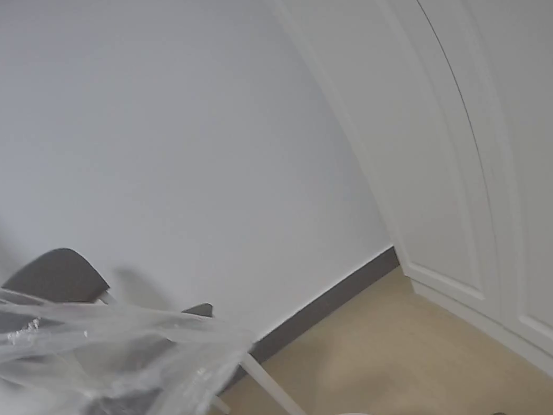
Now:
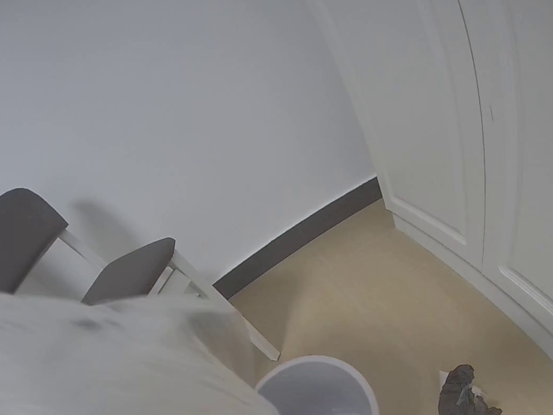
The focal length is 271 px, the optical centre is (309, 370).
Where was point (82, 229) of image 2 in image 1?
[123, 295]
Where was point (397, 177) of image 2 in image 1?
[412, 241]
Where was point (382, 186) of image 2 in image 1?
[399, 253]
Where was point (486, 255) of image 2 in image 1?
[506, 306]
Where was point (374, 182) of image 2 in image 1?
[391, 251]
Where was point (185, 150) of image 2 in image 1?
[219, 227]
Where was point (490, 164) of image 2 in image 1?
[498, 219]
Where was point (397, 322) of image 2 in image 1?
[426, 381]
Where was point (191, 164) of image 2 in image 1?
[225, 240]
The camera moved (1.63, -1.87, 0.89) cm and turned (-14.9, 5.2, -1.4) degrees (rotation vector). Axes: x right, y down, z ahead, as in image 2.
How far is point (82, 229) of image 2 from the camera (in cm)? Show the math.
Same point in image 1: (123, 295)
Lens distortion: too large to triangulate
Depth by eye ≈ 61.6 cm
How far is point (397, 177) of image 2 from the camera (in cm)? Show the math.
Same point in image 1: (412, 241)
Lens distortion: too large to triangulate
Depth by eye ≈ 58.6 cm
